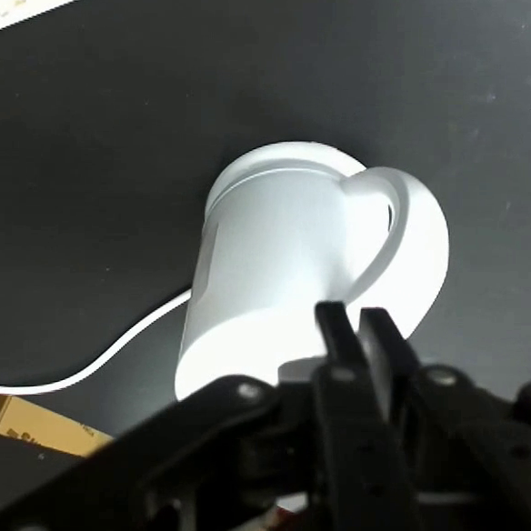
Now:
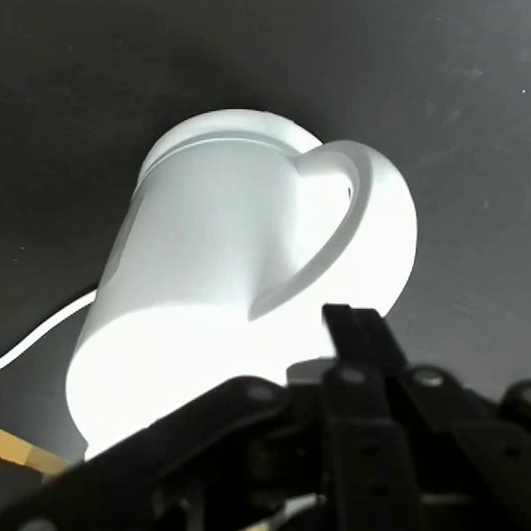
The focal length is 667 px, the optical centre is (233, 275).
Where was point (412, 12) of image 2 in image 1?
[433, 52]
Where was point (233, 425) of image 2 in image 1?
on the gripper
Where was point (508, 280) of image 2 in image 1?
out of view
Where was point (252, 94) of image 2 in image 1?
[302, 128]
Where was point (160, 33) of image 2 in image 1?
[222, 85]
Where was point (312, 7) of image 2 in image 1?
[348, 55]
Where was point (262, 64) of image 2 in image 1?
[308, 103]
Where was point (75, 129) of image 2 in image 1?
[152, 167]
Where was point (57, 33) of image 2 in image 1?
[136, 91]
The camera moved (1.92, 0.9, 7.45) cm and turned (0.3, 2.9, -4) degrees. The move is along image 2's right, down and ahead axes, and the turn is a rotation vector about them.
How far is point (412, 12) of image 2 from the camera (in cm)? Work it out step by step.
Same point in image 1: (433, 52)
Lens distortion: small
With the camera's turn undone = (433, 52) rotated by (-0.3, -2.9, 4) degrees = (411, 72)
Disparity in y = 72 - 12 = 60 px
Pixels from centre = 72 - 275 = -203 px
Depth = (focal length * move down - pixels from centre * move ahead) / disparity = (667 * 0.9 - (-203) * 7.45) / 60 = (600.3 - (-1512.35)) / 60 = 2112.65 / 60 = 35.2 cm
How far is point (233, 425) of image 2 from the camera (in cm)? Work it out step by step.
Same point in image 1: it moves with the camera, so can't triangulate
Estimated depth ≈ 11.0 cm
